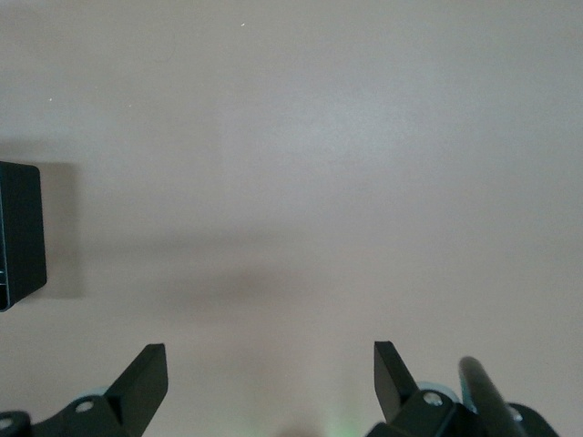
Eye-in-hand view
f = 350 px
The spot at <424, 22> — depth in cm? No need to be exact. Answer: Roughly 60 cm.
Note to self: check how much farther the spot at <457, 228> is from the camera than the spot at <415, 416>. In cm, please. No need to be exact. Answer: Roughly 55 cm.
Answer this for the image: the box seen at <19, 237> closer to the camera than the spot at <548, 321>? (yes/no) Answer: Yes.
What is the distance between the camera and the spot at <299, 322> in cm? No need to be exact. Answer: Roughly 67 cm.
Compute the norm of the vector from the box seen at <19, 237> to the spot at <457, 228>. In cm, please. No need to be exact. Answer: Roughly 74 cm.
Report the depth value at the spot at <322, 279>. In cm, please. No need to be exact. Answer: Roughly 66 cm.
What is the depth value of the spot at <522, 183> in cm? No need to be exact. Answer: Roughly 63 cm.
